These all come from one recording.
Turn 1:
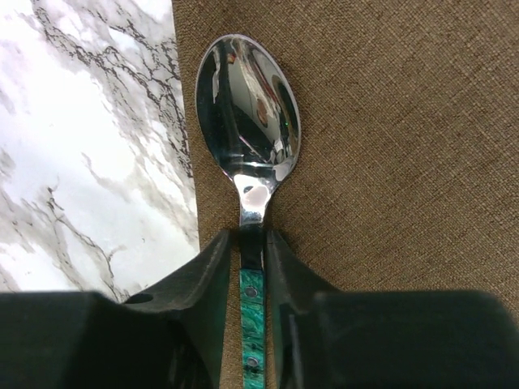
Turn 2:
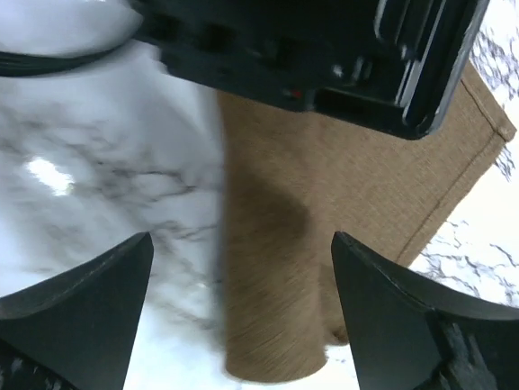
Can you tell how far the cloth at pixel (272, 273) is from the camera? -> Somewhere near 0.172 meters.
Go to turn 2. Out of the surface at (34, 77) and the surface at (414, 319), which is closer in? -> It looks like the surface at (414, 319) is nearer.
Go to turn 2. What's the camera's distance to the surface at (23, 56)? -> About 0.146 meters.
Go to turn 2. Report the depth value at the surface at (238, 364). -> I'd say 0.188 meters.
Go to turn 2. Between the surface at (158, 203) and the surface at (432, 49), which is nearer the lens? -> The nearer one is the surface at (432, 49).
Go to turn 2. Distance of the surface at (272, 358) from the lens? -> Estimated at 0.182 meters.
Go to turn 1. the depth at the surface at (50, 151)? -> It's about 0.177 meters away.
